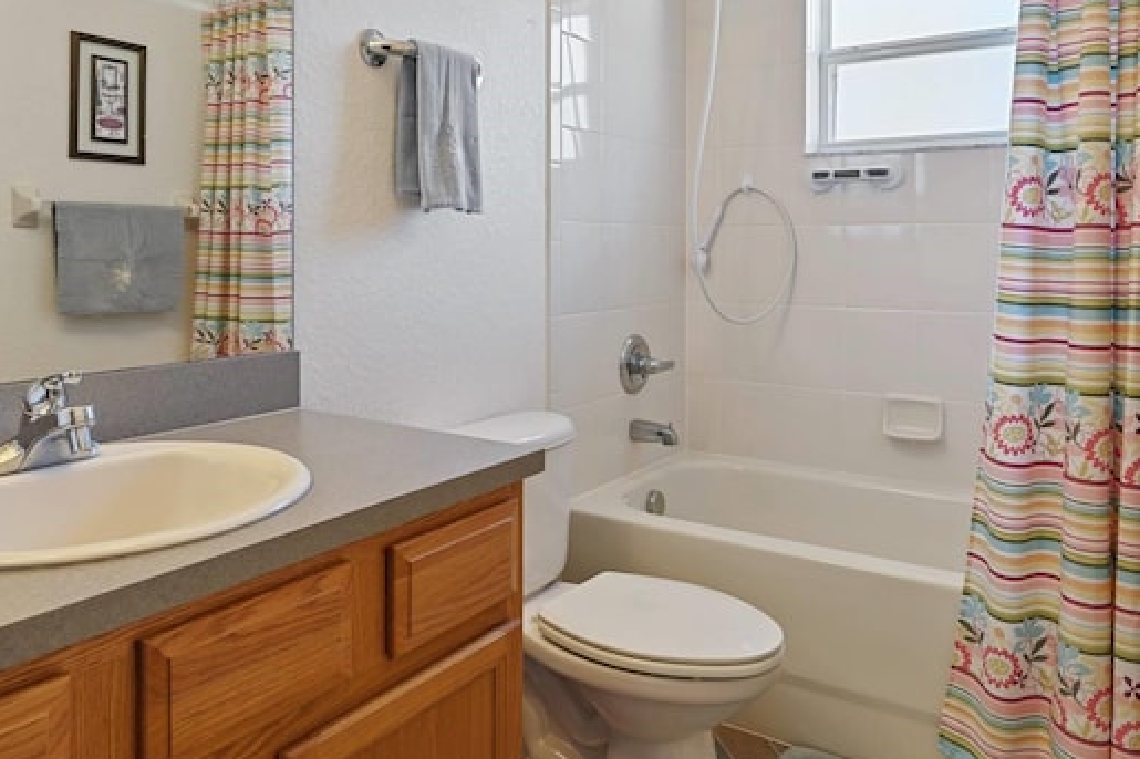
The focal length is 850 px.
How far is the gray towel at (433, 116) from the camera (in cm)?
175.0
